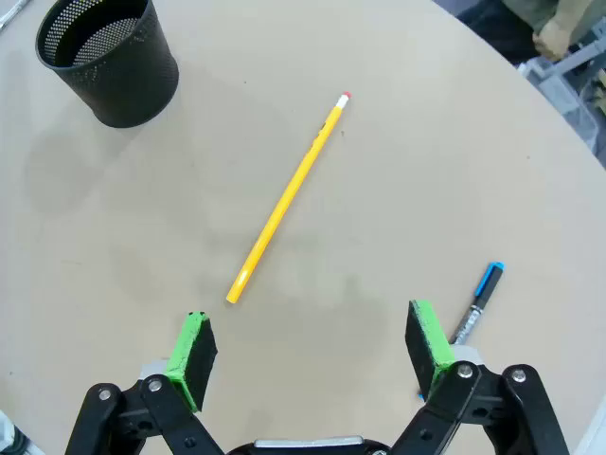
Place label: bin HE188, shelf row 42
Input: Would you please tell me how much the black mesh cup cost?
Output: I'm sorry, but the photo can't tell me what the cup cost.
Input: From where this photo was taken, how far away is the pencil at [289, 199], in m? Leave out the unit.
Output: 0.246
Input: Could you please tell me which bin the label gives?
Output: The label gives bin HE188.
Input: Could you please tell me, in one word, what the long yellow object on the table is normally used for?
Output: Writing
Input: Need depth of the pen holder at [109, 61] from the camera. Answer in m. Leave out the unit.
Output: 0.155
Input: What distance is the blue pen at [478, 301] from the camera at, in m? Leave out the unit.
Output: 0.258
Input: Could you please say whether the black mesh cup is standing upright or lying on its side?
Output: Standing upright
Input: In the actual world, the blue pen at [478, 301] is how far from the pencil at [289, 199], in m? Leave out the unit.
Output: 0.176
